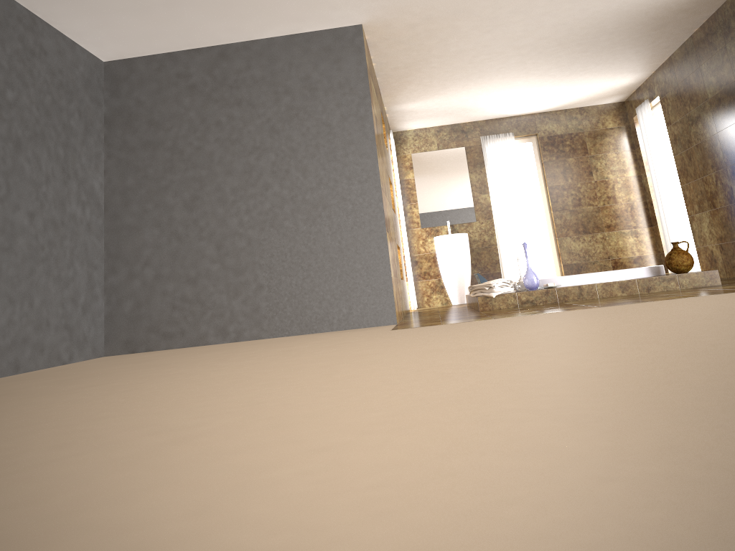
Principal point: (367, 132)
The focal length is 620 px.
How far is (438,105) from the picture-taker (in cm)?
801

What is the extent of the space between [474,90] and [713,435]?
6.83m

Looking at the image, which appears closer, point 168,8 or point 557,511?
point 557,511

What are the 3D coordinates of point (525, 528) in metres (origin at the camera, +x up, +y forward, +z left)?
(-0.37, 0.58, -0.15)

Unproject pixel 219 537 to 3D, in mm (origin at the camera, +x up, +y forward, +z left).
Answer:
(-425, 651, 156)

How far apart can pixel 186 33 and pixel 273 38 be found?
2.38 feet

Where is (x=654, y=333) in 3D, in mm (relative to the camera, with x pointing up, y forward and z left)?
(-677, 2089, -968)

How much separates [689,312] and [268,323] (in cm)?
309

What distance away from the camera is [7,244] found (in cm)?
394

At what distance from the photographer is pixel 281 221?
16.5 feet

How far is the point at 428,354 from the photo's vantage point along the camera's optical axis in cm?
228

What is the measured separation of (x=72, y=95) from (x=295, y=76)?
178 centimetres

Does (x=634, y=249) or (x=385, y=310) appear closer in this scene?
(x=385, y=310)

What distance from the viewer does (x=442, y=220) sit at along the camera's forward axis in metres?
8.66

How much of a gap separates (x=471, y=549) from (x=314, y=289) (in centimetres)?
442

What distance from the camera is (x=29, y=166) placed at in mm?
4268

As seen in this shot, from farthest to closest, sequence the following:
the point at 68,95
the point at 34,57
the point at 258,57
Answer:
the point at 258,57, the point at 68,95, the point at 34,57

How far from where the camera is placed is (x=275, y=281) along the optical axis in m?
4.90

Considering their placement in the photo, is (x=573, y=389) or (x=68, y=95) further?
(x=68, y=95)

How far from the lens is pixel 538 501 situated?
65cm

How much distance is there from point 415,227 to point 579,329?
20.1ft

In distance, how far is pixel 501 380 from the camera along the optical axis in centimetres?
147

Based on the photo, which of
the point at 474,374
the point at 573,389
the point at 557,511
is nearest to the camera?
the point at 557,511
